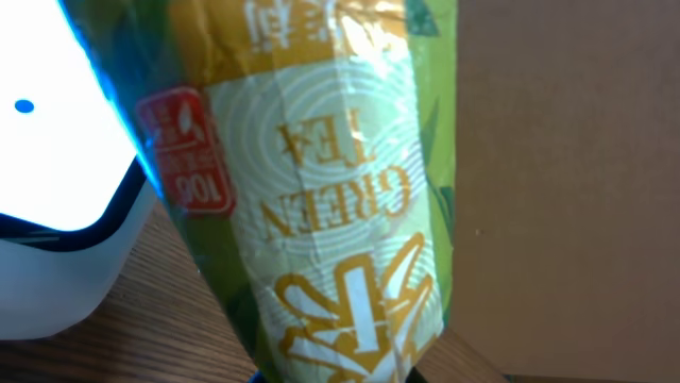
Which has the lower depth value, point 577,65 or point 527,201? point 577,65
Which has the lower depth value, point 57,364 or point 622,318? point 57,364
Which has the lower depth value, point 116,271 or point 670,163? point 116,271
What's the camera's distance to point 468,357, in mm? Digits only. 469
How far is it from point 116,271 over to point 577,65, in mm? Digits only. 214
